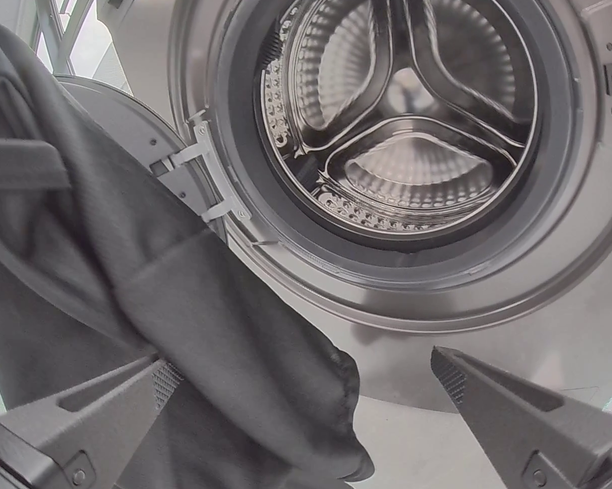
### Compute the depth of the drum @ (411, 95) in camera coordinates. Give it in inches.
Roughly 15 inches from the viewpoint.

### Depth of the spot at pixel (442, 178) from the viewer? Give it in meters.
Roughly 0.46 meters from the viewpoint.

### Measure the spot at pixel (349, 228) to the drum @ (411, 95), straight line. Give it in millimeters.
It comes to 267 millimeters.

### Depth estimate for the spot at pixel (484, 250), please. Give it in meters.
Depth: 0.20 meters.

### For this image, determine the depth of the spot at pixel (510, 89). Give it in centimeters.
Depth: 31 centimeters.

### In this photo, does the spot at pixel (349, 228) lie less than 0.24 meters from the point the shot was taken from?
no

